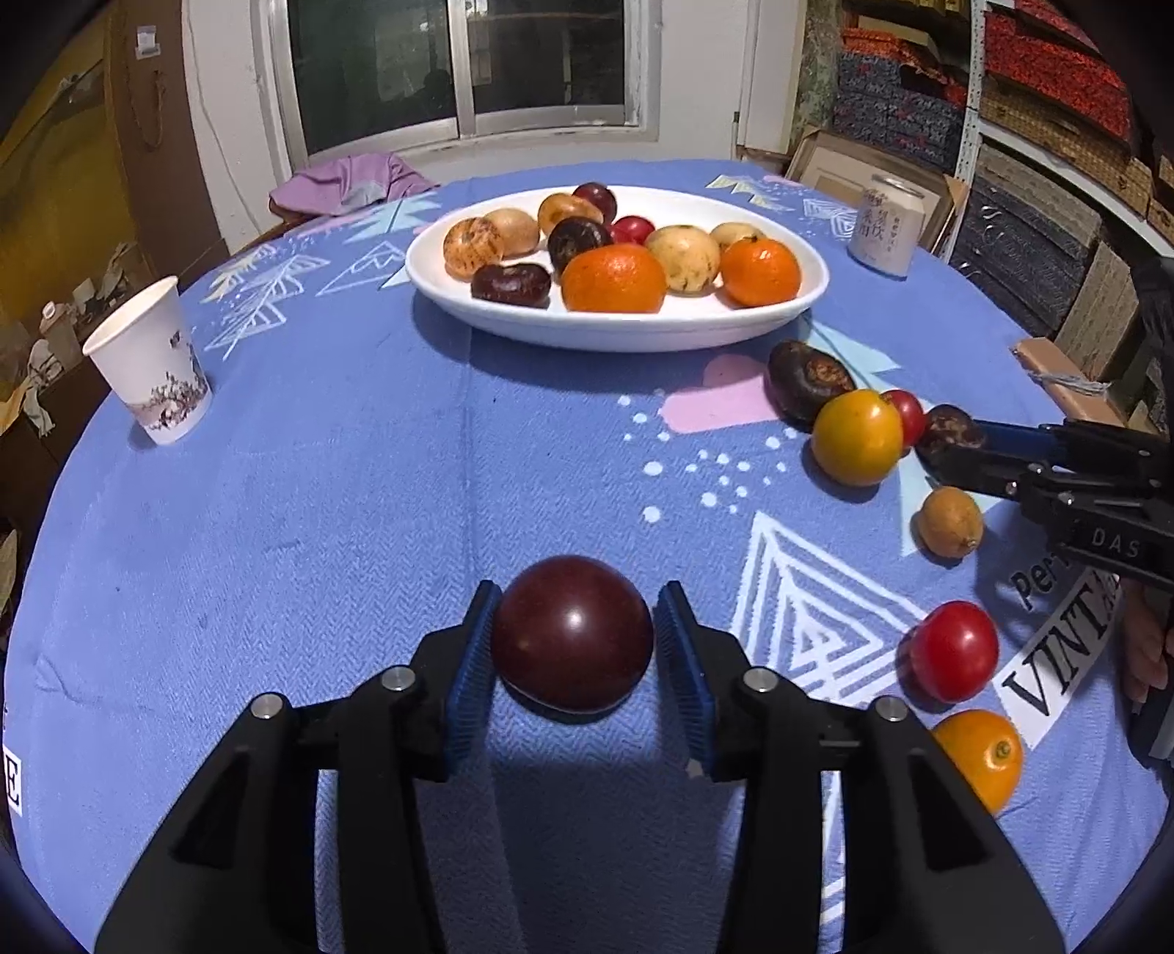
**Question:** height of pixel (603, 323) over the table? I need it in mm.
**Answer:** 37 millimeters.

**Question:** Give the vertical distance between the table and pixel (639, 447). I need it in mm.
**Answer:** 0 millimeters.

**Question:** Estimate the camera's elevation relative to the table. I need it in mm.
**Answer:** 125 millimeters.

